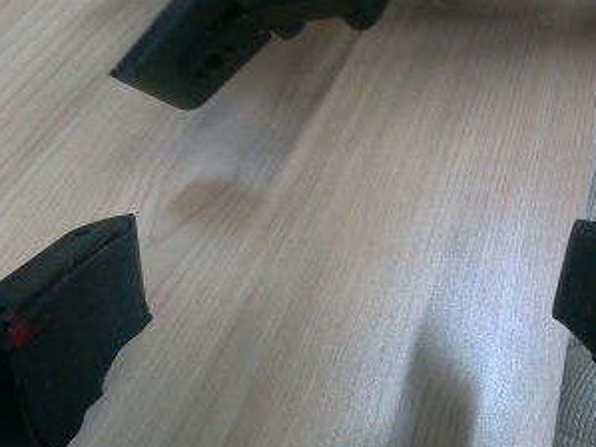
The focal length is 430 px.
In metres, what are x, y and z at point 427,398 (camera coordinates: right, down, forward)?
(0.036, 0.048, 0.118)

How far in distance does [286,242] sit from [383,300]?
3.5 centimetres

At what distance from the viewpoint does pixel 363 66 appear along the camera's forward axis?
6.94 inches

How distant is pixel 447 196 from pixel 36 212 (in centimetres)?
13.7

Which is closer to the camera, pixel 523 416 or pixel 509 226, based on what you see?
pixel 523 416

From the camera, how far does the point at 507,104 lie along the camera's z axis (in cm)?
16.8

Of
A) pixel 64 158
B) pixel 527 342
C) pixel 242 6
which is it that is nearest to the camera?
pixel 242 6

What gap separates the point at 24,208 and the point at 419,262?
0.130 m

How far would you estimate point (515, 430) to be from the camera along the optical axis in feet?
0.373

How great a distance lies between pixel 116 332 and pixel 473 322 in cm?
9.8

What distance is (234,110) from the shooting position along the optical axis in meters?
0.164

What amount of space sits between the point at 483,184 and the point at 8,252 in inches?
6.20

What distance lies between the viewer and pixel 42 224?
142mm

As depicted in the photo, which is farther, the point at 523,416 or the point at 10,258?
the point at 10,258

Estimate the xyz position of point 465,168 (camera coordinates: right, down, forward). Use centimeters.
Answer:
(6.0, -2.0, 15.3)

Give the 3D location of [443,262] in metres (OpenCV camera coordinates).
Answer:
(0.046, 0.012, 0.136)

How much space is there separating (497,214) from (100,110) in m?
0.148

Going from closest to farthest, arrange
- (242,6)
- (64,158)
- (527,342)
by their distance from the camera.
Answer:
1. (242,6)
2. (527,342)
3. (64,158)

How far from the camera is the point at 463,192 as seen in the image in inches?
5.85

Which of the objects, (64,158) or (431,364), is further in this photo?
(64,158)

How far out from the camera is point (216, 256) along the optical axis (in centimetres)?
13.7

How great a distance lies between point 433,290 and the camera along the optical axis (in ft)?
0.432

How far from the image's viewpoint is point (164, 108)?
6.49 inches
